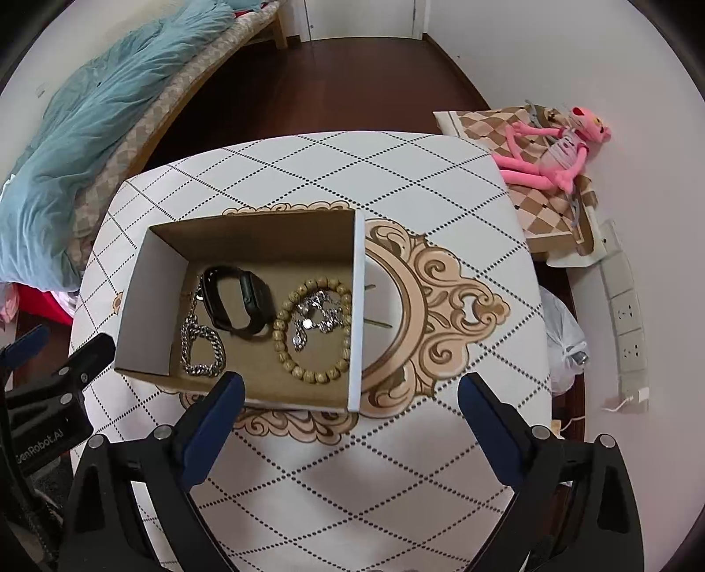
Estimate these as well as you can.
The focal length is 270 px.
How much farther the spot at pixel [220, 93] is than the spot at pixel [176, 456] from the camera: one hundred seven centimetres.
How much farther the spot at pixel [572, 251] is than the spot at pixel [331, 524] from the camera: thirty-two centimetres.
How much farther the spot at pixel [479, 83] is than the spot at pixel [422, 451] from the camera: seventy centimetres.
